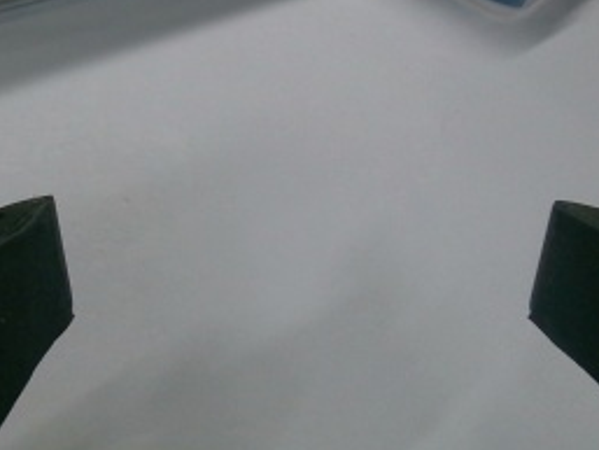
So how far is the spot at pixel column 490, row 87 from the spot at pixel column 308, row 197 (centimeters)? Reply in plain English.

Straight line: 11.3 cm.

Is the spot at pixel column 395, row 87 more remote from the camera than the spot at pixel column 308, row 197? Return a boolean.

true

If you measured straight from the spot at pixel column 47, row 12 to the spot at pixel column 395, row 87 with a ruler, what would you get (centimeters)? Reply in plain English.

My estimate is 14.7 cm.

